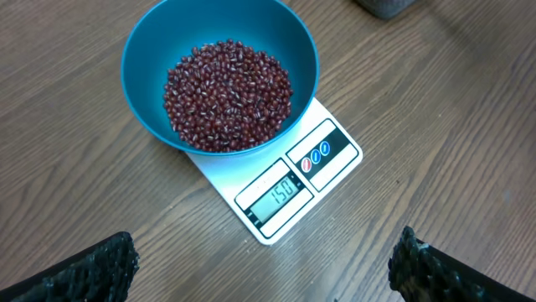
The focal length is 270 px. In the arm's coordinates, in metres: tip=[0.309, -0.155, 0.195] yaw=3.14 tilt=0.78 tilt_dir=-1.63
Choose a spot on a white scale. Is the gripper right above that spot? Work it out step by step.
White scale: at (272, 181)
Going straight down, the gripper lands at: (258, 244)
Offset right in the image ≈ 0.014 m
Offset up in the image ≈ 0.063 m
Image right, in the arm's axes = (cos(yaw), sin(yaw)) = (cos(3.14), sin(3.14)) = (-1.000, 0.002)
Image up, in the arm's axes = (-sin(yaw), cos(yaw)) = (-0.002, -1.000)
Move = offset right × image right + offset up × image up = 0.014 × (-1.000, 0.002) + 0.063 × (-0.002, -1.000) = (-0.014, -0.063) m
Target = tip + move = (0.309, -0.155) + (-0.014, -0.063) = (0.295, -0.218) m
Length of the move = √((-0.014)² + (-0.063)²) = 0.065 m
Lined up (within 0.02 m)? 0.065 ≥ 0.02, so no
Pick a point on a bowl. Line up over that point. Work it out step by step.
Bowl: at (182, 24)
Going straight down, the gripper lands at: (258, 244)
Offset right in the image ≈ -0.080 m
Offset up in the image ≈ 0.208 m
Image right, in the arm's axes = (cos(yaw), sin(yaw)) = (cos(3.14), sin(3.14)) = (-1.000, 0.002)
Image up, in the arm's axes = (-sin(yaw), cos(yaw)) = (-0.002, -1.000)
Move = offset right × image right + offset up × image up = -0.080 × (-1.000, 0.002) + 0.208 × (-0.002, -1.000) = (0.080, -0.208) m
Target = tip + move = (0.309, -0.155) + (0.080, -0.208) = (0.389, -0.363) m
Length of the move = √(0.080² + (-0.208)²) = 0.223 m
Lined up before moving (within 0.02 m)? 0.223 ≥ 0.02, so no
